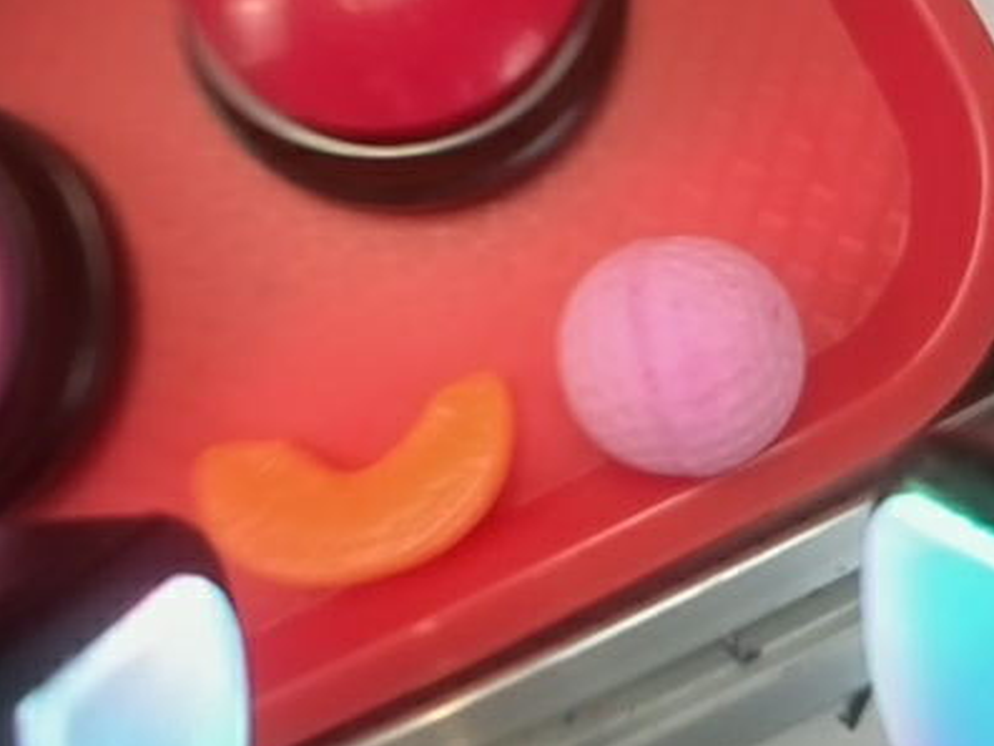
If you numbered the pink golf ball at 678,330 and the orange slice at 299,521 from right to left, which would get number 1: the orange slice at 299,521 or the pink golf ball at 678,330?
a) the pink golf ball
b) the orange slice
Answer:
a)
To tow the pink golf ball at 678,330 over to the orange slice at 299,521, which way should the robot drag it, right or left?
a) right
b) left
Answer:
b)
